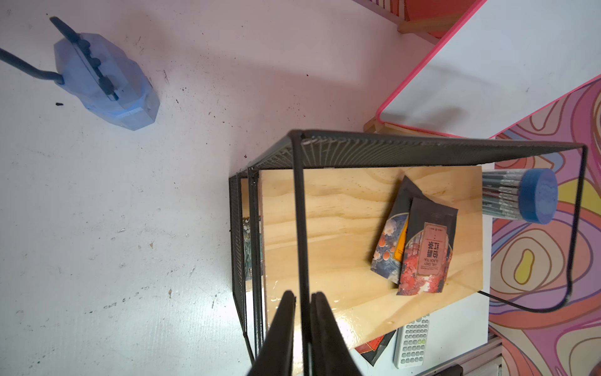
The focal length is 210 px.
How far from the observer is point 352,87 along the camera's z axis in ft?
1.248

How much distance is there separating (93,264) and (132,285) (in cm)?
4.6

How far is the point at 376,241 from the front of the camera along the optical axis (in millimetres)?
199

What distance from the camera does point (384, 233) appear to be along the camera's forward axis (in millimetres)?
199

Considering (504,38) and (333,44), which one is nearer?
(504,38)

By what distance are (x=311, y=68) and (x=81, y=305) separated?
418 mm

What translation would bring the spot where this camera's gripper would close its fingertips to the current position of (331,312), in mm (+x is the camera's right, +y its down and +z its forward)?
(11, -6, -17)

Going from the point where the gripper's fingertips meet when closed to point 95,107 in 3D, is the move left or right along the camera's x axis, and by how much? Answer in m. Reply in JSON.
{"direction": "left", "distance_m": 0.177}

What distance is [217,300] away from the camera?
0.291 meters

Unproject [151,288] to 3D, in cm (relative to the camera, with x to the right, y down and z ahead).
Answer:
(-18.6, 12.0, 25.9)

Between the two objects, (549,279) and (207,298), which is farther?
(549,279)

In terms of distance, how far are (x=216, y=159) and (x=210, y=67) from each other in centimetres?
11.6

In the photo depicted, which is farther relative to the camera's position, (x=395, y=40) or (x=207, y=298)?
(x=395, y=40)

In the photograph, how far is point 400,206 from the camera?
205 mm

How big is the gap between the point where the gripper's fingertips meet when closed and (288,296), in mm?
10

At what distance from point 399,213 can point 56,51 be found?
311 mm

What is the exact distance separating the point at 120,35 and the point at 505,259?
97.3cm

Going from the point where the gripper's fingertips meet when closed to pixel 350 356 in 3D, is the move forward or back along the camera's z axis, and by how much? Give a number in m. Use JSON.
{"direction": "back", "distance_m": 0.034}

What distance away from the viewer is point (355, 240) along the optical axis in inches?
7.42

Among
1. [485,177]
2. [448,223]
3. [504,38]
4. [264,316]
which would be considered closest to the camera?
[264,316]

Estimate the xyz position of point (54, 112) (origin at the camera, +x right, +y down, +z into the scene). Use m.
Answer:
(-0.263, -0.072, 0.223)

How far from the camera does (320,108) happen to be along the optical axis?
0.354 meters

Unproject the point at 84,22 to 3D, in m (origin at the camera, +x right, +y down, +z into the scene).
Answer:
(-0.240, -0.168, 0.232)

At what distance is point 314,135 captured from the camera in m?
0.085

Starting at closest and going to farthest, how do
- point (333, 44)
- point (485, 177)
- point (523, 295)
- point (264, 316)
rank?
1. point (264, 316)
2. point (485, 177)
3. point (333, 44)
4. point (523, 295)

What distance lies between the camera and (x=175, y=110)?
26.8 centimetres

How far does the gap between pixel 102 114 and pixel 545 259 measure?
3.044 feet
